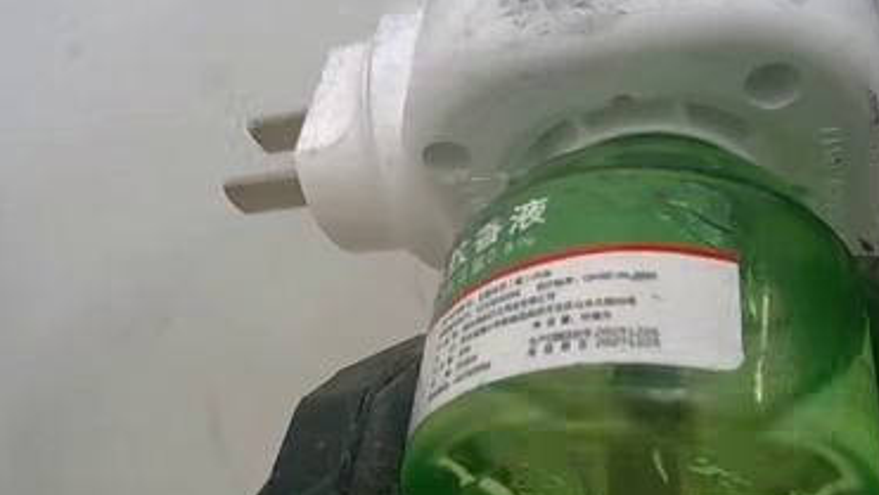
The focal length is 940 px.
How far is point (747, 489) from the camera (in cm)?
7.3
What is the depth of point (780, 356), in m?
0.070
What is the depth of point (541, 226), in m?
0.077
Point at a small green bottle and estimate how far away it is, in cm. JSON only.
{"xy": [647, 427], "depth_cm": 6.6}
